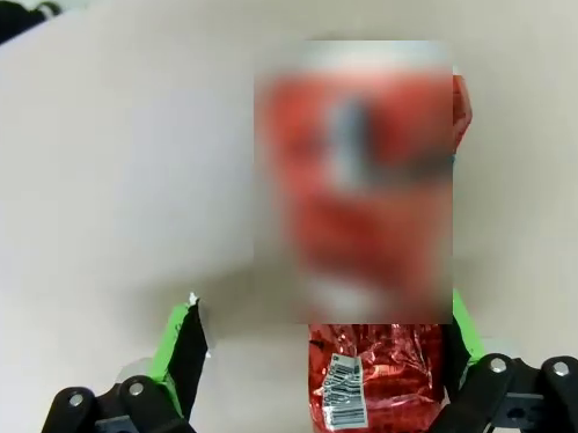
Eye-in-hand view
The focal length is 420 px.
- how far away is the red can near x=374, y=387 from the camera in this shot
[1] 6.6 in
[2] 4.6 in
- 2
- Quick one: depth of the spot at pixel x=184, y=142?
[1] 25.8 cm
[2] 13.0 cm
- 2
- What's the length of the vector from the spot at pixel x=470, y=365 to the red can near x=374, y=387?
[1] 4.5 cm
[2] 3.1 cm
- 2
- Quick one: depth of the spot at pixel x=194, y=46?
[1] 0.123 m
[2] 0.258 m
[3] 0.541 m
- 1
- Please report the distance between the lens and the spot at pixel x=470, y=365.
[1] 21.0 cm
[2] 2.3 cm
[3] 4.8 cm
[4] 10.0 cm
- 4
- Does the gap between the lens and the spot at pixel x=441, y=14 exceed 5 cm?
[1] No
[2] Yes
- 2
